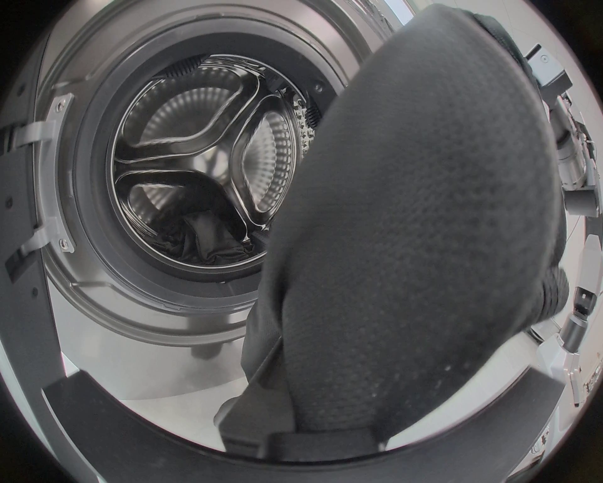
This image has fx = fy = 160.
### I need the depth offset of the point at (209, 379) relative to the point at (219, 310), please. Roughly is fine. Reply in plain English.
The extra depth of the point at (209, 379) over the point at (219, 310) is 58 mm.

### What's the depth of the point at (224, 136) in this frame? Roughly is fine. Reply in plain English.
The camera is separated from the point at (224, 136) by 331 mm.

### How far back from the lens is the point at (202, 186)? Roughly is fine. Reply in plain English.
The point at (202, 186) is at a depth of 357 mm.

